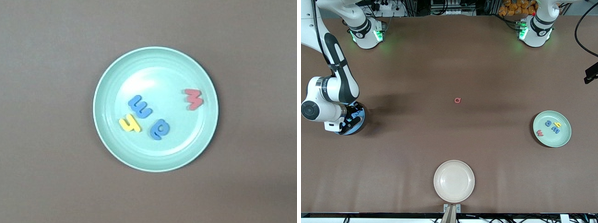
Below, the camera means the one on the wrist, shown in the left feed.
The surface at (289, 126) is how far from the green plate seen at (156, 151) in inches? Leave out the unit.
8.9
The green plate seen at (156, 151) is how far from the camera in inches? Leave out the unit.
23.3
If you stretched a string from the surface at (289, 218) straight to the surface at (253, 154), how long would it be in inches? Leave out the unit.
5.2
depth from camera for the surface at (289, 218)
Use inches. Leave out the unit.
23.1
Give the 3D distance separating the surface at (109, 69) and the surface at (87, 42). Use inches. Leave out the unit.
2.4
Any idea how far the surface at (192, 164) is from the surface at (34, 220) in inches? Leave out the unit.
11.6
